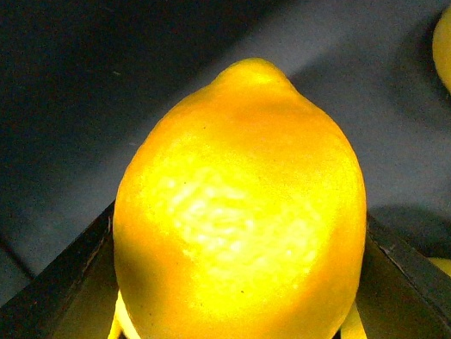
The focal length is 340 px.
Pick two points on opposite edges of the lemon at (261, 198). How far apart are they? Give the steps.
Real size: about 5.9 cm
Edges: (116, 198), (365, 198)
Size in the image = 365 - 116 = 249 px
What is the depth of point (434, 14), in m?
0.143
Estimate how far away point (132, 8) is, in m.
0.176
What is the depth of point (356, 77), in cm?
15.6
